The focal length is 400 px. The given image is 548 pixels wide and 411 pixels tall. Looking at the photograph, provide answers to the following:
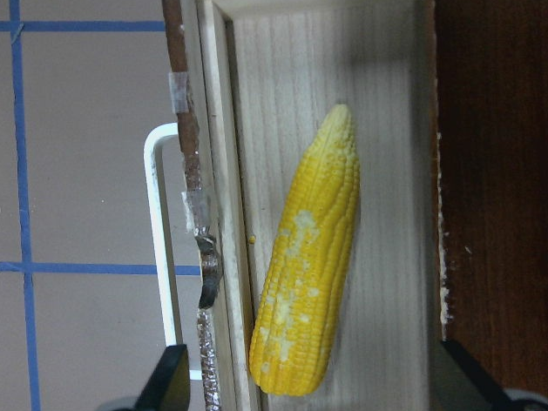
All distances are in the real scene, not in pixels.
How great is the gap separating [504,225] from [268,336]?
14.8 cm

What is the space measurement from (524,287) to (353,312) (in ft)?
0.41

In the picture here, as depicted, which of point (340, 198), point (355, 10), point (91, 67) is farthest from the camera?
point (91, 67)

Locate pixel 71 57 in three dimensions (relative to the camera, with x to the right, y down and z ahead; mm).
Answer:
(-197, -145, 395)

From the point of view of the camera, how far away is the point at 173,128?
0.25 m

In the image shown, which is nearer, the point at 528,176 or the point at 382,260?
the point at 528,176

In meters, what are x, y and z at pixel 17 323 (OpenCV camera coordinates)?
(-0.269, 0.124, 0.425)

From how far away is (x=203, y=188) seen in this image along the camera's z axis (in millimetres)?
221

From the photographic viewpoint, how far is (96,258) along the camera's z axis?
1.358ft

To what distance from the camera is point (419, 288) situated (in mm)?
292

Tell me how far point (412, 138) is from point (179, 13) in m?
0.17

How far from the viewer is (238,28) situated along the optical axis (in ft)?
0.91

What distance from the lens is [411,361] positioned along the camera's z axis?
0.976 ft

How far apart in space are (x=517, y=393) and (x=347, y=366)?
0.408 ft

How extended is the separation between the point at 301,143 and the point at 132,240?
0.22m

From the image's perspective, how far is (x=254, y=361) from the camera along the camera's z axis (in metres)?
0.26

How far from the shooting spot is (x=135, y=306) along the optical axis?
0.42m

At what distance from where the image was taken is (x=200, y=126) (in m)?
0.23

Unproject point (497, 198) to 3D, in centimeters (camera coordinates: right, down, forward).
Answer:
(10.7, -0.4, 19.1)

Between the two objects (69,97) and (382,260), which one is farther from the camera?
(69,97)

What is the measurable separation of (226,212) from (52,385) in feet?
1.08

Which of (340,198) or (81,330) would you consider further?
(81,330)

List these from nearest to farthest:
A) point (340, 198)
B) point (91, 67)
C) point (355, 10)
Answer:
point (340, 198)
point (355, 10)
point (91, 67)
